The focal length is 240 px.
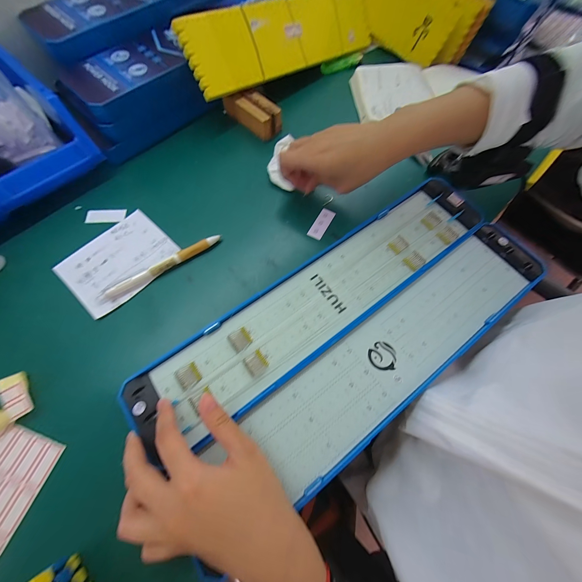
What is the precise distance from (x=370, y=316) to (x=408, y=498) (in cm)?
17.7

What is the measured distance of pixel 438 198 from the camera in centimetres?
32.5

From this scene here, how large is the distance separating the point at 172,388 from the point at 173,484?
8.3 cm

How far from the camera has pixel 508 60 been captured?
465 millimetres

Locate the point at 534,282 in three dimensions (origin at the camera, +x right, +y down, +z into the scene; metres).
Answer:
(0.282, -0.010, 0.283)

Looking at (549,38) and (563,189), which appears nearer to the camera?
(549,38)

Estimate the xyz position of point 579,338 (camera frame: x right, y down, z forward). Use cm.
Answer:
(23.6, 3.9, 20.0)

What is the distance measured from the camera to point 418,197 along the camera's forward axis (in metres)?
0.330

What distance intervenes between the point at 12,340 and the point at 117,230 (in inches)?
6.11

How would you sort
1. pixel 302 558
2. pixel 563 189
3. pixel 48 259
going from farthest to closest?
pixel 563 189 → pixel 48 259 → pixel 302 558

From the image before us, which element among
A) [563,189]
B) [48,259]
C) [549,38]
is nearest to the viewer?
[48,259]

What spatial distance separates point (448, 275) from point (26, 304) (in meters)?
0.483

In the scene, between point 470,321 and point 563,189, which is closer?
point 470,321

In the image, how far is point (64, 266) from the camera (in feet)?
0.919

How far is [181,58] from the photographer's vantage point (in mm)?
324

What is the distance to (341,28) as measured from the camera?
18.80 inches

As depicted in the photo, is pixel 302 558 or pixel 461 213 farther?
pixel 461 213

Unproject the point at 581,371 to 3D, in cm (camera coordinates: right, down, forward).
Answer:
(21.6, 6.0, 18.2)

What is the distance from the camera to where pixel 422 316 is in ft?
0.881

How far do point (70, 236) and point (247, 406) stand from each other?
299 mm

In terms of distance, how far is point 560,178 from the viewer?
0.599 meters

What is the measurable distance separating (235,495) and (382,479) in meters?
0.181

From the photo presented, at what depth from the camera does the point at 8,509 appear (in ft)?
0.664
